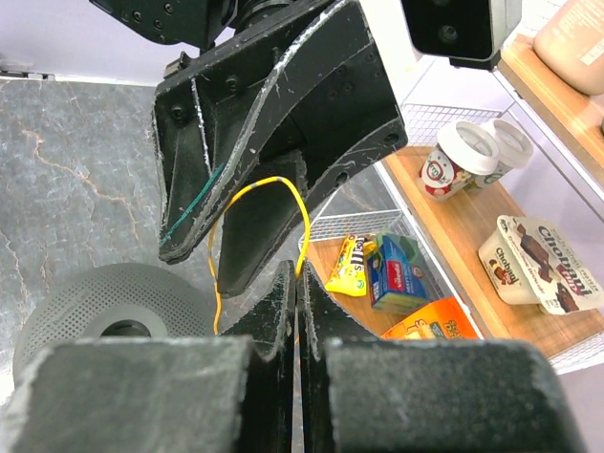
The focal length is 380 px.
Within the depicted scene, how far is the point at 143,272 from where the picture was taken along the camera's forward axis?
0.46m

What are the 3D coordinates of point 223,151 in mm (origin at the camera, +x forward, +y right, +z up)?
(150, -32, 30)

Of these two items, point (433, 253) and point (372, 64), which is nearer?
point (372, 64)

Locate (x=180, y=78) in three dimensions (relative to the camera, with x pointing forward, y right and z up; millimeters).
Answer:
(164, -54, 65)

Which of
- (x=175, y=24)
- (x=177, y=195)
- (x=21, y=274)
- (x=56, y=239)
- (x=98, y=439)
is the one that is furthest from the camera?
(x=56, y=239)

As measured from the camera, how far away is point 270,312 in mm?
95

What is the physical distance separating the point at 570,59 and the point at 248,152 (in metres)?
0.35

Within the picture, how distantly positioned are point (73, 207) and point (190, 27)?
0.44 m

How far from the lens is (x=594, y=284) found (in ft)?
1.27

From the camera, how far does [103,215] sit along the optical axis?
0.55 metres

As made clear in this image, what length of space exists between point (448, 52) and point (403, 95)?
0.24 m

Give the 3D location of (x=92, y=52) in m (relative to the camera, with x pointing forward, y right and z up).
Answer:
(0.720, -0.410, 0.341)

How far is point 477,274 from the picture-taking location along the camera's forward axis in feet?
1.29

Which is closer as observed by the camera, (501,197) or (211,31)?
(211,31)

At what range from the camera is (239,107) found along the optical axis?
0.524 feet

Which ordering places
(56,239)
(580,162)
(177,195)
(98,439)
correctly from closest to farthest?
1. (98,439)
2. (177,195)
3. (580,162)
4. (56,239)

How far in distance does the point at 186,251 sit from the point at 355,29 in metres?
0.11

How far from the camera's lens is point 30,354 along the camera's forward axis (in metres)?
0.03

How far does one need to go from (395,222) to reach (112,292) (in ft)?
1.56

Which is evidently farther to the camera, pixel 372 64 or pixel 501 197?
pixel 501 197

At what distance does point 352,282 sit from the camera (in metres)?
0.60

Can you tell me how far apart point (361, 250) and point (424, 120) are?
0.803 feet

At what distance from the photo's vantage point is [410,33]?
0.584 ft
